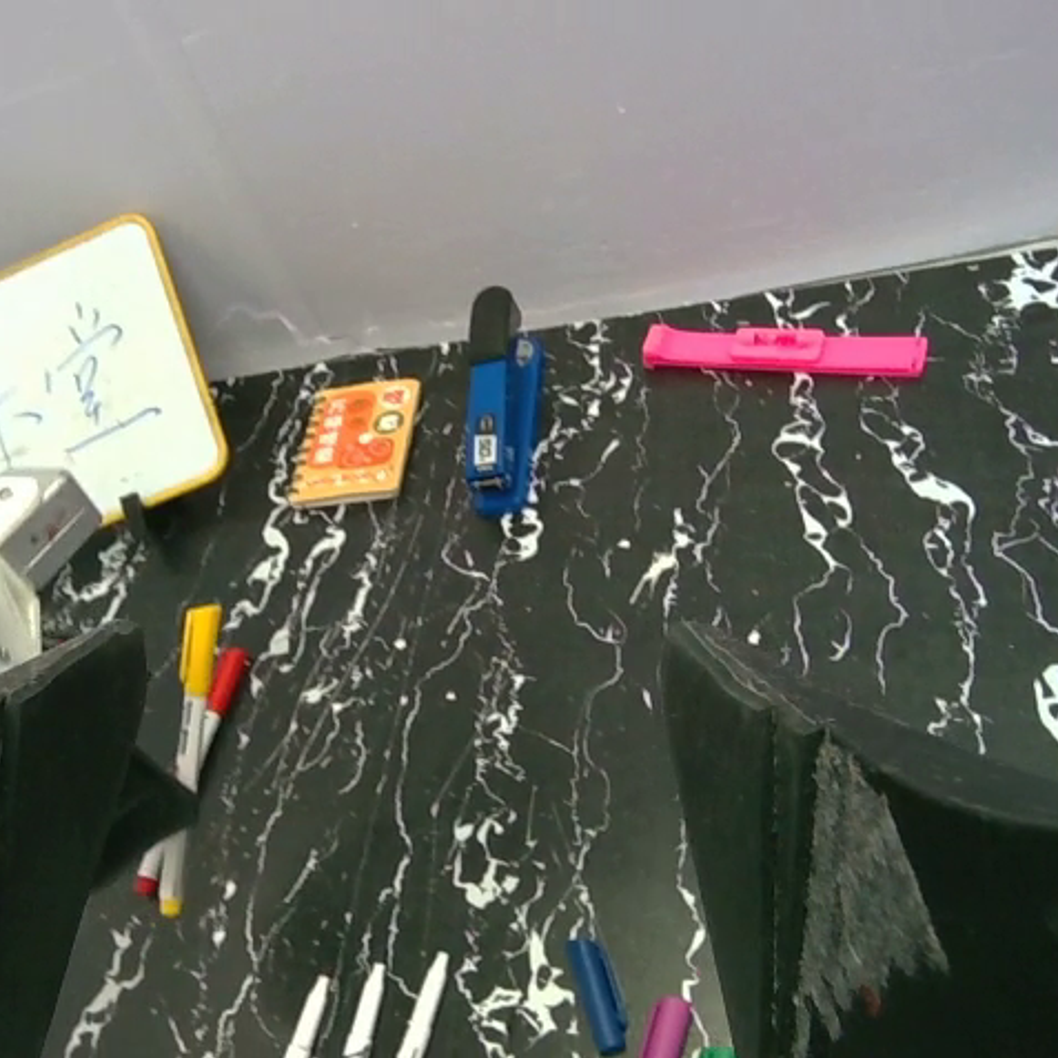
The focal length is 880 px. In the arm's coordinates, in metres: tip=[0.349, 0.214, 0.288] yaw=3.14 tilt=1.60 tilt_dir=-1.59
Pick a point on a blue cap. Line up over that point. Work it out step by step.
Blue cap: at (604, 1008)
Where the gripper would land: (671, 1001)
Offset right in the picture ~ -0.026 m
Offset up in the picture ~ 0.001 m
Picture right, in the arm's axes = (cos(yaw), sin(yaw)) = (cos(3.14), sin(3.14)) = (-1.000, 0.002)
Picture up, in the arm's axes = (-sin(yaw), cos(yaw)) = (-0.002, -1.000)
Move = offset right * picture right + offset up * picture up = -0.026 * (-1.000, 0.002) + 0.001 * (-0.002, -1.000) = (0.026, -0.001) m
Goal = tip + move = (0.349, 0.214) + (0.026, -0.001) = (0.375, 0.213) m
Distance to move = sqrt(0.026**2 + (-0.001)**2) = 0.026 m
Lined up to begin with (within 0.02 m)? 0.026 >= 0.02, so no
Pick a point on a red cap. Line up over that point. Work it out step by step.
Red cap: at (234, 659)
Where the gripper would land: (671, 1001)
Offset right in the picture ~ -0.216 m
Offset up in the picture ~ 0.205 m
Picture right, in the arm's axes = (cos(yaw), sin(yaw)) = (cos(3.14), sin(3.14)) = (-1.000, 0.002)
Picture up, in the arm's axes = (-sin(yaw), cos(yaw)) = (-0.002, -1.000)
Move = offset right * picture right + offset up * picture up = -0.216 * (-1.000, 0.002) + 0.205 * (-0.002, -1.000) = (0.216, -0.205) m
Goal = tip + move = (0.349, 0.214) + (0.216, -0.205) = (0.565, 0.009) m
Distance to move = sqrt(0.216**2 + (-0.205)**2) = 0.298 m
Lined up to begin with (within 0.02 m)? 0.298 >= 0.02, so no
